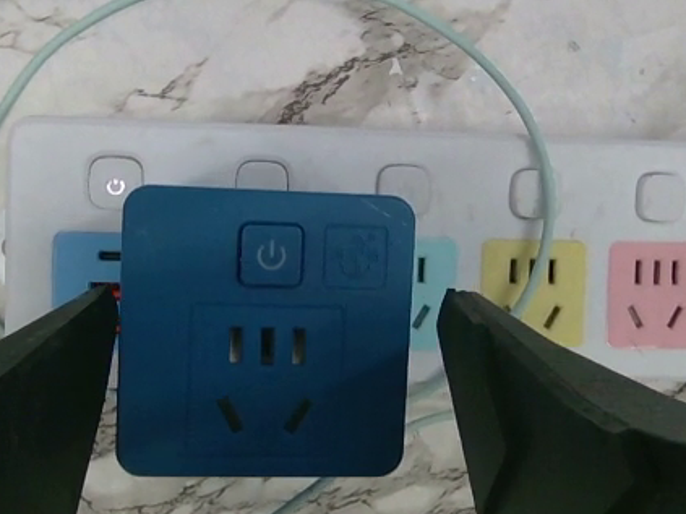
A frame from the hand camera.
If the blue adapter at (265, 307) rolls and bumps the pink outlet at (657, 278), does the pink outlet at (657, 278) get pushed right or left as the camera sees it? right
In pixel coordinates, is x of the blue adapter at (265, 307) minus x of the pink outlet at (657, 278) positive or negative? negative
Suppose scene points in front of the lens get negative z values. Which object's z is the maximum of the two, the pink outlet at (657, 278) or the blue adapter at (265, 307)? the blue adapter
